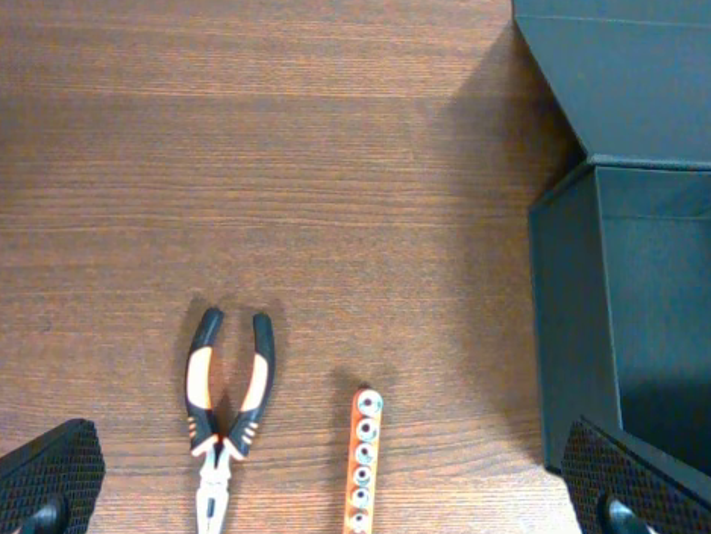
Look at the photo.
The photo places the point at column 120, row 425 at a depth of 30.9 cm.
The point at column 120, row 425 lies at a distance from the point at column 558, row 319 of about 28.8 cm.
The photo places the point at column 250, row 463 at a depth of 31.1 cm.
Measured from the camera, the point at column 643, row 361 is 34.6 cm away.
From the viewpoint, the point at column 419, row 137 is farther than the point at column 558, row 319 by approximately 5.9 cm.
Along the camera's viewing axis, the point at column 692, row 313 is 35.7 cm out.
